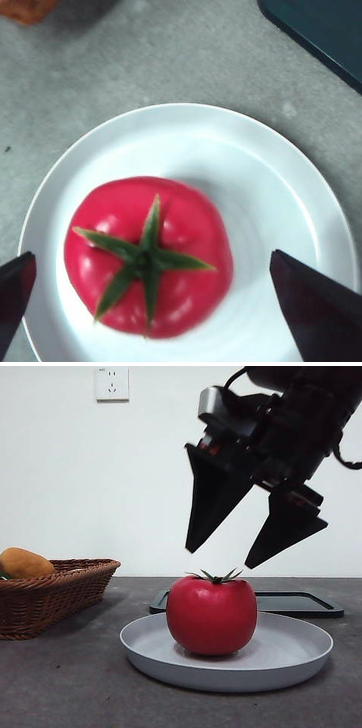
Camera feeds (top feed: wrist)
**Question:** Determine whether the tomato at pixel column 149, row 256 is within 3 cm of the end-effector fingertips. Return a boolean.
**Answer:** True

